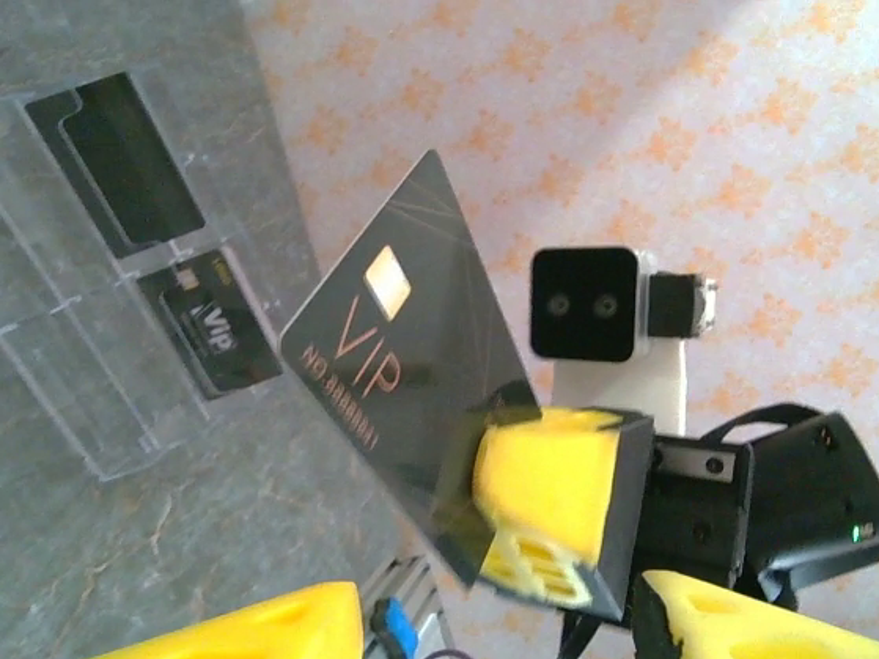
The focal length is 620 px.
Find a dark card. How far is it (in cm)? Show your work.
Location: (197, 299)
Opposite edges: (179, 264), (241, 388)
Size in the image = √((241 - 179)² + (388 - 264)²) = 139 px
Actual size ≈ 8.3 cm
Depth = focal length × actual size / size in the image = 620 × 8.3 / 139 = 37.0 cm
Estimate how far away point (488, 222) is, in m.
0.713
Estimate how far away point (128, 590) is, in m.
0.357
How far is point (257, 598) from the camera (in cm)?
46.1
